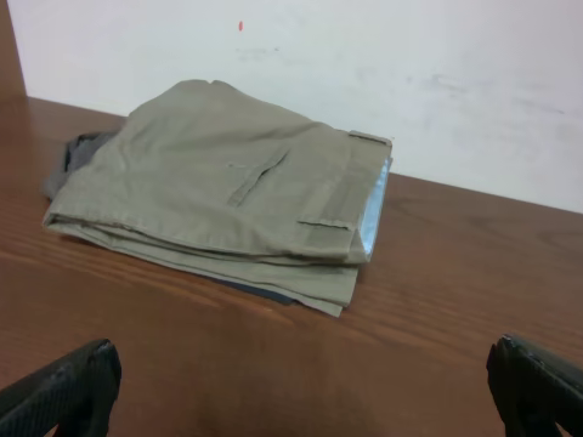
Is the khaki garment at [222, 189] more than 200 mm wide, edge to edge?
1) No
2) Yes
2
If I'm looking through this camera, how far away is the khaki garment at [222, 189]?
1) 169 mm
2) 369 mm
2
